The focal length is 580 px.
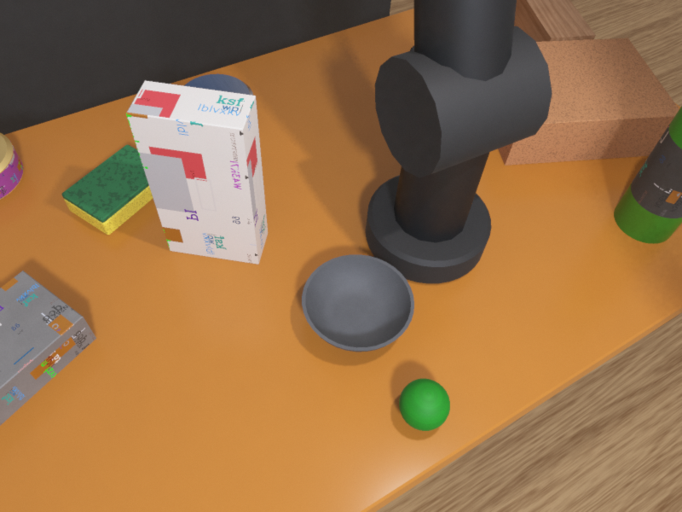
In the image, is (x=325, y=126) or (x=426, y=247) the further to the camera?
(x=325, y=126)

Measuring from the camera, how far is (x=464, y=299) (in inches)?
21.09

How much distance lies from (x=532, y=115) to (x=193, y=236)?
0.306 meters

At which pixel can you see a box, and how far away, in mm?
(596, 105), 618 mm

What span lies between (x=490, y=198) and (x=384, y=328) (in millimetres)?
202

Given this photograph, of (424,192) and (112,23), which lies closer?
(424,192)

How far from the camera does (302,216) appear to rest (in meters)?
0.586

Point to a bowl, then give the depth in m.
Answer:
(358, 303), 0.523 m

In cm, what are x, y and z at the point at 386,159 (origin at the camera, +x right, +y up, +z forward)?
(5.0, 10.7, 64.0)

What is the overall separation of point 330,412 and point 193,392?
113mm

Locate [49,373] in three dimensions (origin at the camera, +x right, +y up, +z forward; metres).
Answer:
(-0.234, -0.094, 0.465)

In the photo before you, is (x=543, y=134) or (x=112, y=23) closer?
(x=543, y=134)

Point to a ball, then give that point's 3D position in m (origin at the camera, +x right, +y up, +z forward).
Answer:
(424,404), at (0.063, -0.111, 0.434)

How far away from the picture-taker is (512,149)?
0.623 m

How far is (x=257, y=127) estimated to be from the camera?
0.457 meters

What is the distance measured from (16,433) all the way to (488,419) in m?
0.369

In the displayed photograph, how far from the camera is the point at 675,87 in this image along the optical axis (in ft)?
6.958

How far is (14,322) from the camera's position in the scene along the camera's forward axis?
0.458m

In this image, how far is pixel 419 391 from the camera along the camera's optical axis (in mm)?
440

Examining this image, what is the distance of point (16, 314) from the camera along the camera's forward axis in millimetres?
463

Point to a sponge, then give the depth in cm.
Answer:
[111,191], 56.0 cm
